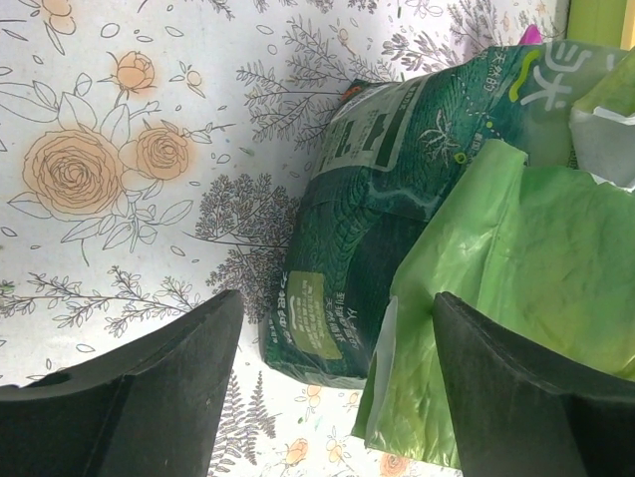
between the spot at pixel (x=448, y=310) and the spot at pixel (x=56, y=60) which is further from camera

spot at pixel (x=56, y=60)

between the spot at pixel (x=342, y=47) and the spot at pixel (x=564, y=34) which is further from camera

spot at pixel (x=564, y=34)

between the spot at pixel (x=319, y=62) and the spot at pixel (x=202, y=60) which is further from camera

spot at pixel (x=319, y=62)

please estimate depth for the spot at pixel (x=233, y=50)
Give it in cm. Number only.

24.3

